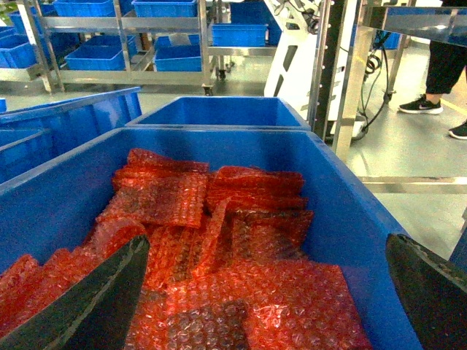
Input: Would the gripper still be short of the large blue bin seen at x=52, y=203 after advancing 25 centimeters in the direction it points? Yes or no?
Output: No
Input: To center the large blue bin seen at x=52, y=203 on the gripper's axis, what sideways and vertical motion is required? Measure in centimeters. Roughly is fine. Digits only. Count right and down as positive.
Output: (-22, 11)
